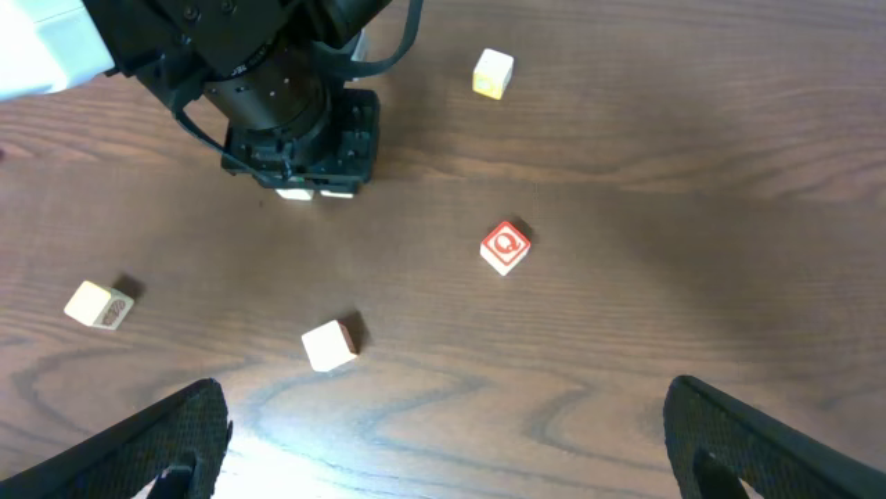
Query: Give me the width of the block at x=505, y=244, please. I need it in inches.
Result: ~1.4in
